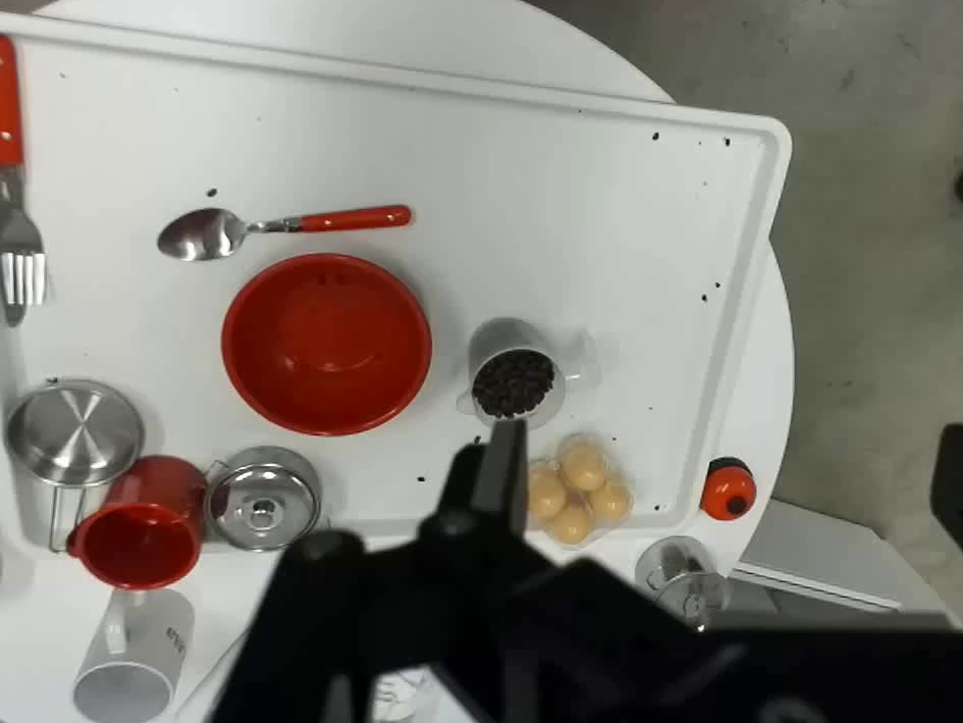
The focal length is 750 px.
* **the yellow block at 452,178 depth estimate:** Can't see any yellow block.
* **spoon position in the image:** 286,224
* **the tray at 597,233 depth value:** 26.7 inches.
* **fork visible:** Yes.
